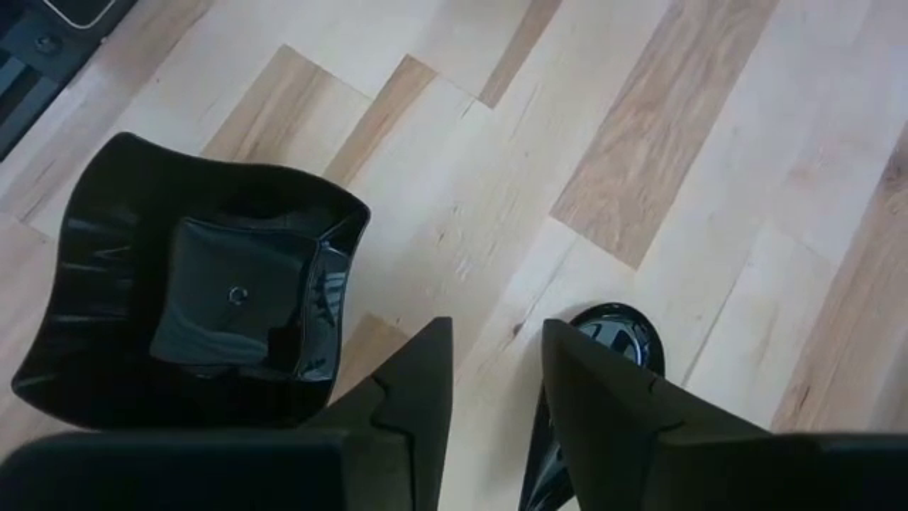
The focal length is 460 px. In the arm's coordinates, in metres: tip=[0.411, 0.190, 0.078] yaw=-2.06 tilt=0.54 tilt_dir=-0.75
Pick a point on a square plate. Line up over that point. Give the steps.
Square plate: at (186, 297)
Where the gripper would land: (454, 333)
Gap right in the picture ≈ -0.101 m
Gap up in the picture ≈ 0.013 m
Picture right, in the arm's axes = (cos(yaw), sin(yaw)) = (cos(-2.06), sin(-2.06)) = (-0.470, -0.883)
Picture up, in the arm's axes = (-sin(yaw), cos(yaw)) = (0.883, -0.470)
Move = gap right × picture right + gap up × picture up = -0.101 × (-0.470, -0.883) + 0.013 × (0.883, -0.470) = (0.059, 0.083) m
New position = tip + move = (0.411, 0.190) + (0.059, 0.083) = (0.470, 0.273) m
Length of the move = √(0.059² + 0.083²) = 0.102 m
Already lined up (within 0.02 m)? 0.102 ≥ 0.02, so no
